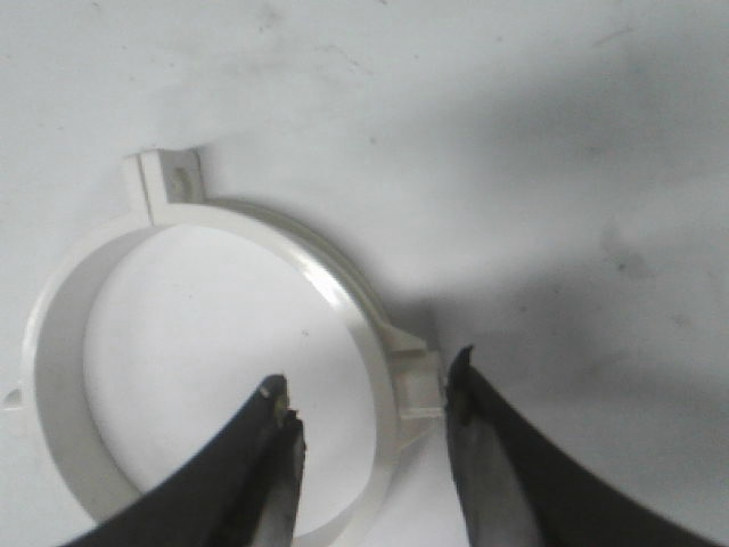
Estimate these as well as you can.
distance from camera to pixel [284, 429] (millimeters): 103
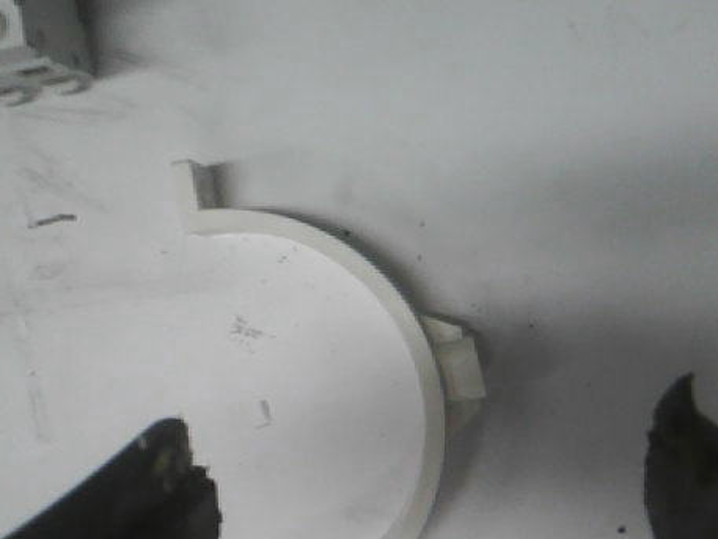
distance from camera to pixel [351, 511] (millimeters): 235
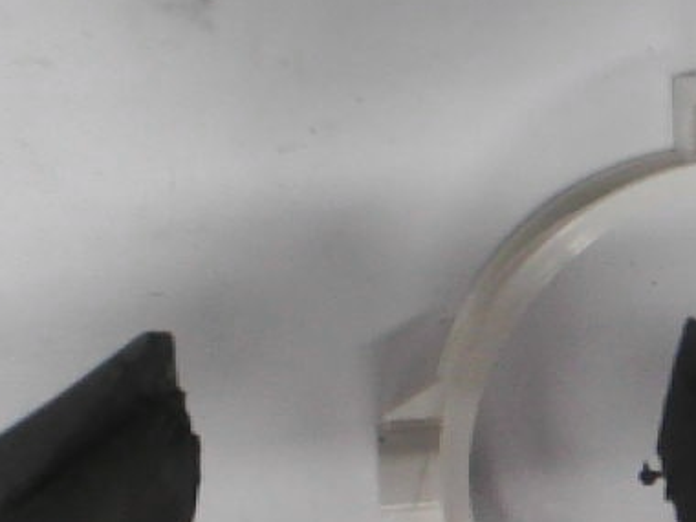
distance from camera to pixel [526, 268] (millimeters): 168
